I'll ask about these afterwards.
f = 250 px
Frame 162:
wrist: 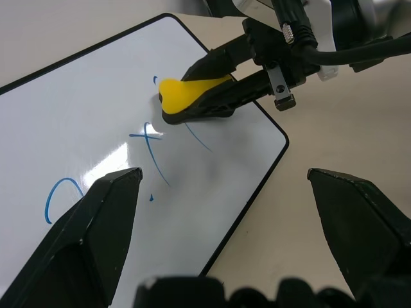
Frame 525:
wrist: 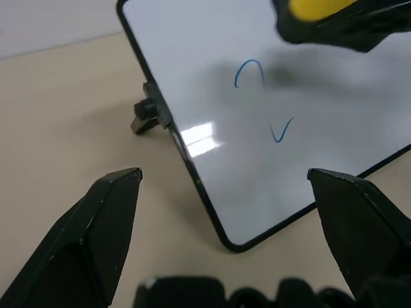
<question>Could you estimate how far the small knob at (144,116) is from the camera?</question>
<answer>Approximately 16.7 cm</answer>
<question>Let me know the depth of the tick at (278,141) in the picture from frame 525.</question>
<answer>Approximately 19.0 cm</answer>
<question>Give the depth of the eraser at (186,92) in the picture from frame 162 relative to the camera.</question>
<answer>Approximately 21.6 cm</answer>
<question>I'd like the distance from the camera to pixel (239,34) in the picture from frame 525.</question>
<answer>Approximately 19.8 cm</answer>
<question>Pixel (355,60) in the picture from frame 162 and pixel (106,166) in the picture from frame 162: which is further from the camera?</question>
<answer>Pixel (106,166) in the picture from frame 162</answer>
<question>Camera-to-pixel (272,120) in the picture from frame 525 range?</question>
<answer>Approximately 19.2 cm</answer>
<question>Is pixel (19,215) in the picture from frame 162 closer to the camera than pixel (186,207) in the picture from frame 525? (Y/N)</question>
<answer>Y</answer>
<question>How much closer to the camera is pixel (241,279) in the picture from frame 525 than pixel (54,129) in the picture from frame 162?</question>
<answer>2.4 cm</answer>
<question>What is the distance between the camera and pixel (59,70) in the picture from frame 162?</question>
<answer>Approximately 19.9 cm</answer>
